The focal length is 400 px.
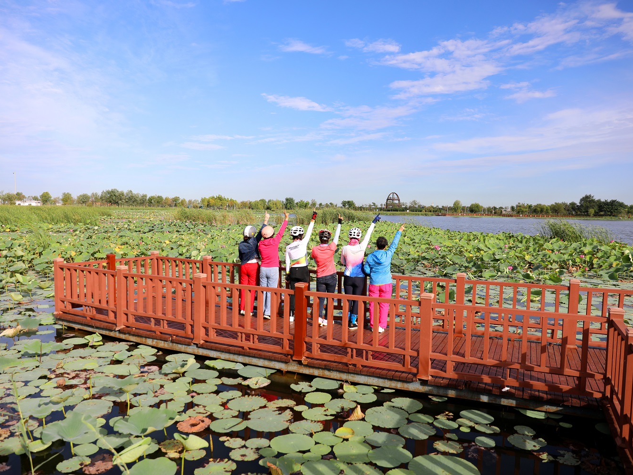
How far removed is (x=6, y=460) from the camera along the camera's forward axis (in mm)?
2854

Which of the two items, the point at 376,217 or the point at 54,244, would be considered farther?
the point at 54,244

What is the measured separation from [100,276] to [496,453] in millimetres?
5337

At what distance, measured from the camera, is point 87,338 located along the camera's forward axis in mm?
5376

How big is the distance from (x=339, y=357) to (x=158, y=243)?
37.8 ft

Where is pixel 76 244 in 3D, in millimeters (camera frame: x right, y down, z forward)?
(-7657, 239, 12567)

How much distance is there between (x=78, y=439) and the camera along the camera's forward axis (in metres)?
3.05

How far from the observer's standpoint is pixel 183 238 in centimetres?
1588

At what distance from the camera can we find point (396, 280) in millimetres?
5407

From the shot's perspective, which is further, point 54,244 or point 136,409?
point 54,244

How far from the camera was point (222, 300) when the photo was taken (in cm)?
462

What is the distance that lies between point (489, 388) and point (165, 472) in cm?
283

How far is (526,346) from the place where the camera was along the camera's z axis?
11.8 ft

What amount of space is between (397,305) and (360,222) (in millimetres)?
26403

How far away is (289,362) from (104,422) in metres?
1.85

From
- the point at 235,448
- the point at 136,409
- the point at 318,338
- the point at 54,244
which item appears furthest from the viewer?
the point at 54,244

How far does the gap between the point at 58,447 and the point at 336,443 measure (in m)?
2.12

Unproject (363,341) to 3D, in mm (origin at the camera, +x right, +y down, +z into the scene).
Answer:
(565, 1246, 4782)

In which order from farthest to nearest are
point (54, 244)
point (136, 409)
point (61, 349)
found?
point (54, 244) > point (61, 349) > point (136, 409)

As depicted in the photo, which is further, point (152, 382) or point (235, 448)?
point (152, 382)

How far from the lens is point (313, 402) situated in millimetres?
3781

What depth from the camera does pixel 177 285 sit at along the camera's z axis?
192 inches

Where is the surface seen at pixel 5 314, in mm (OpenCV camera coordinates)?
(-5227, 1293, 6613)
